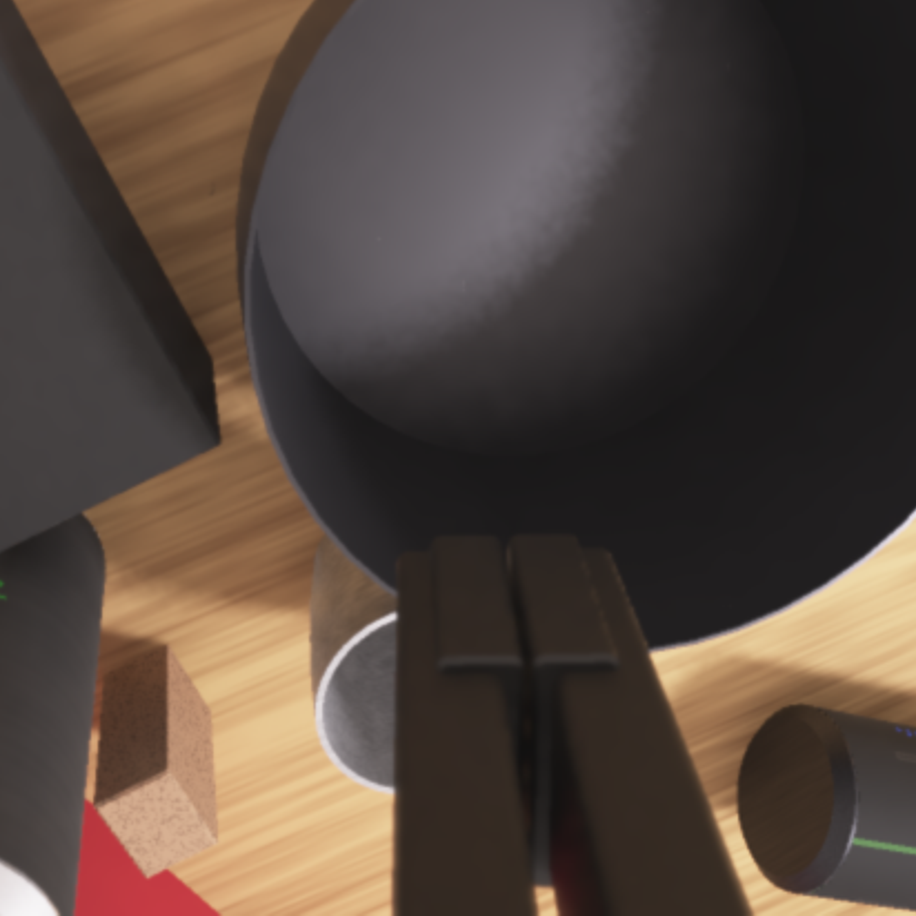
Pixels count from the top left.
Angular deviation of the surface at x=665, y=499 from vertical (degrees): 5
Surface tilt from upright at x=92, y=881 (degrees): 0
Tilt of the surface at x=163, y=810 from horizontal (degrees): 0
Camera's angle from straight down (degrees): 28
